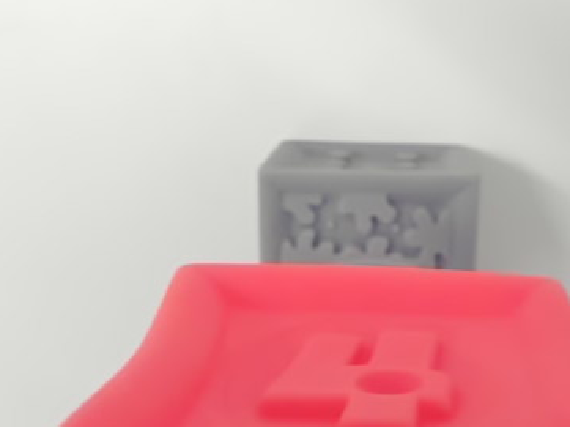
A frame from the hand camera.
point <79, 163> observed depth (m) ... 0.259
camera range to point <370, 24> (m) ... 0.238
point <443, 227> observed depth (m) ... 0.198
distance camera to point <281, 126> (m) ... 0.248
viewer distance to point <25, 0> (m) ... 0.249
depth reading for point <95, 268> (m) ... 0.266
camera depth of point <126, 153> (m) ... 0.256
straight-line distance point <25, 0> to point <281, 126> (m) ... 0.085
